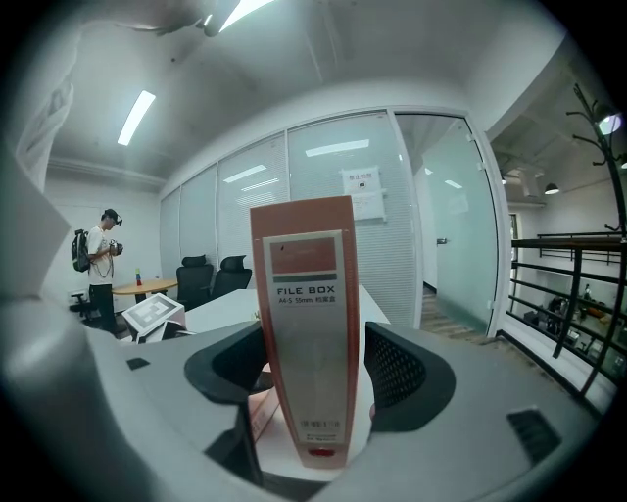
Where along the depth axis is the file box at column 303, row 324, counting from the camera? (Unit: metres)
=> It's roughly 0.082 metres from the lens.
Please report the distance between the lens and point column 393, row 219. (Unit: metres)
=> Its depth is about 1.148 metres.
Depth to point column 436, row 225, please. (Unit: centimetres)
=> 170.7 centimetres.
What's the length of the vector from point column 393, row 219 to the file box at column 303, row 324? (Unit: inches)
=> They're about 51.6 inches apart.
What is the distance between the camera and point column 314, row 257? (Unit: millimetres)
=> 74 millimetres from the camera.
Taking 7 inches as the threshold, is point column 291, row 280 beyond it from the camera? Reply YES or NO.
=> NO.
